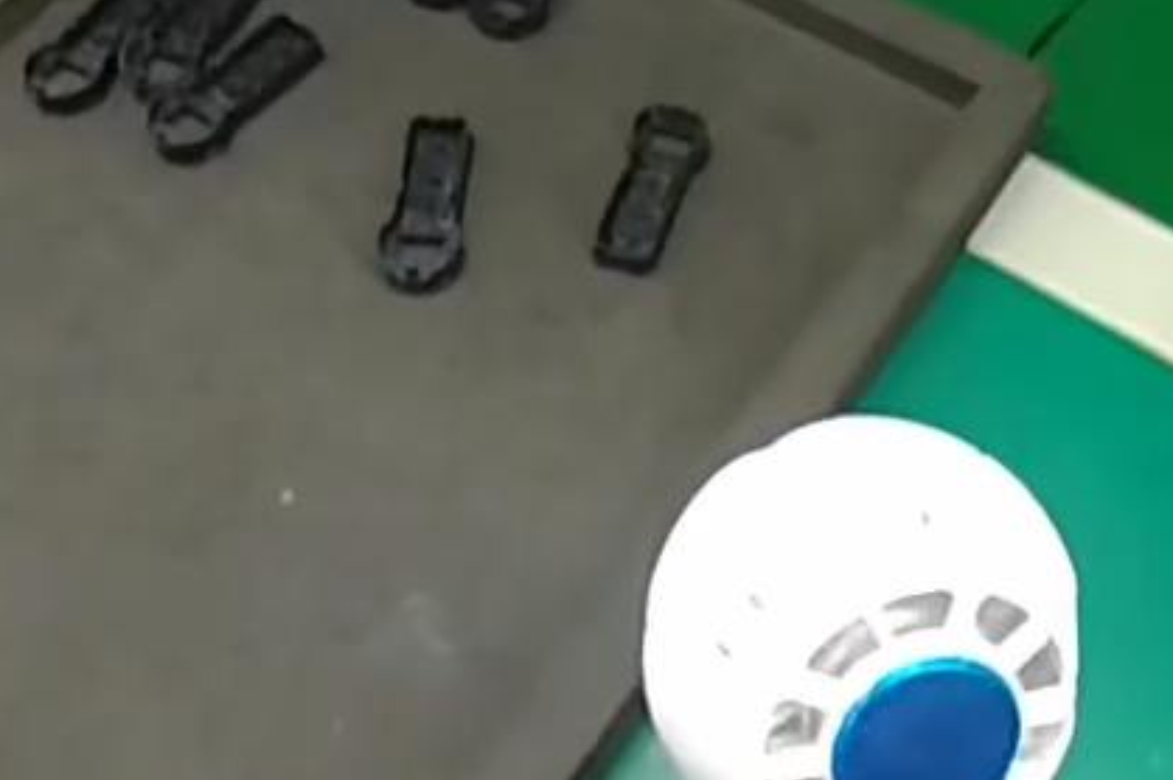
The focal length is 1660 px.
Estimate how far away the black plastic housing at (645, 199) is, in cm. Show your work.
Opposite edges: (683, 107), (627, 272)
True span ≈ 4.8 cm
Span in the image = √((683 − 627)² + (272 − 107)²) = 174 px
Depth = focal length × true span / span in the image = 1660 × 4.8 / 174 = 45.8 cm
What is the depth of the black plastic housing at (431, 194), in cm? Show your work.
Opposite edges: (431, 115), (416, 295)
True span ≈ 4.9 cm
Span in the image = √((431 − 416)² + (295 − 115)²) = 181 px
Depth = focal length × true span / span in the image = 1660 × 4.9 / 181 = 44.9 cm
